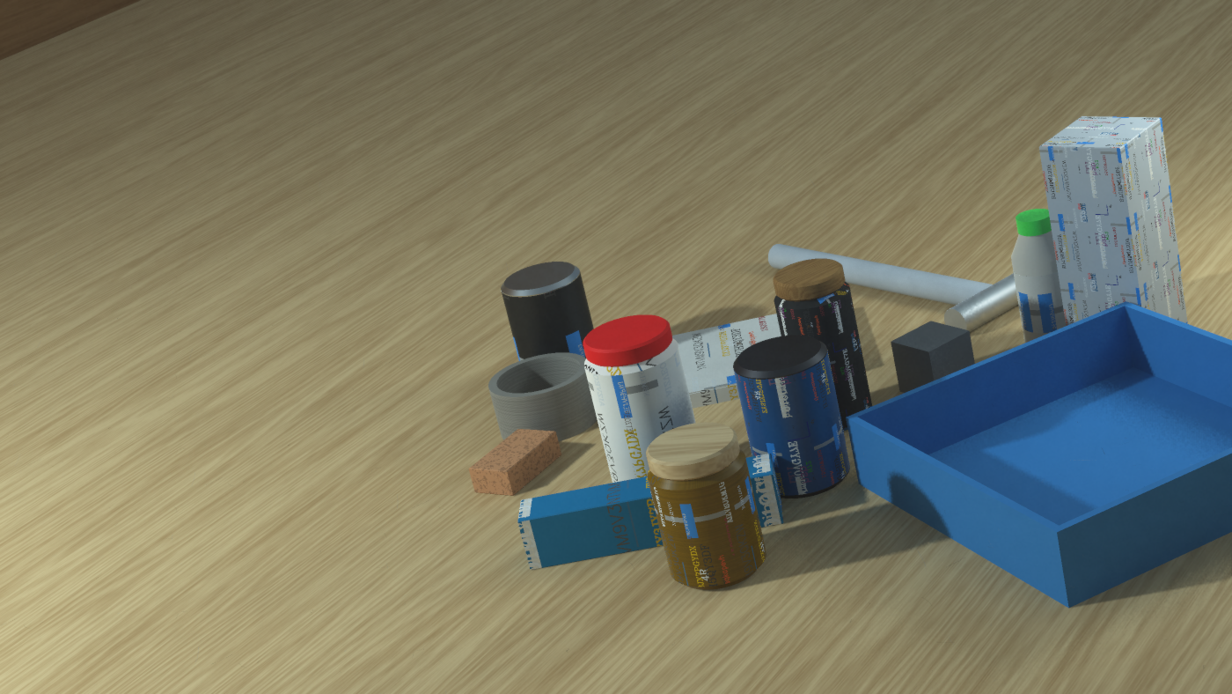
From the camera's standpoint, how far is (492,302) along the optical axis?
222.0cm

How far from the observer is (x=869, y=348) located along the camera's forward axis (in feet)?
6.20

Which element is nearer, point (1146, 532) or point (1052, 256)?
point (1146, 532)

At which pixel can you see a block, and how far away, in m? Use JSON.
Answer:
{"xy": [930, 354], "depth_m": 1.738}

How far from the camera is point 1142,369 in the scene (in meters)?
1.72

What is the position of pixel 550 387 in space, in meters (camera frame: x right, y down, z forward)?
(-0.059, 0.036, 1.920)

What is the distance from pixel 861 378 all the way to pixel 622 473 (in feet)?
0.71

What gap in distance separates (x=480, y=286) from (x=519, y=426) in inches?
17.72

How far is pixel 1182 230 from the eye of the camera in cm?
198.6

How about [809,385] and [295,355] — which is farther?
[295,355]

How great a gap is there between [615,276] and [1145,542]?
88.4cm

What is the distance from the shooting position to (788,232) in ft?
7.29

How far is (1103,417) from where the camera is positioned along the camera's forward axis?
5.433 ft

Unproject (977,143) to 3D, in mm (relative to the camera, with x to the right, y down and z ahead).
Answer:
(401, -225, 2352)

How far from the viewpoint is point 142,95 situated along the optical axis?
11.637 ft

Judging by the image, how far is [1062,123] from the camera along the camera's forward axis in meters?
2.35

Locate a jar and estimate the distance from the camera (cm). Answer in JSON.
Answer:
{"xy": [827, 321], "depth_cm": 170.1}

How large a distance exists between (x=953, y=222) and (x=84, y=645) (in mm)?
961
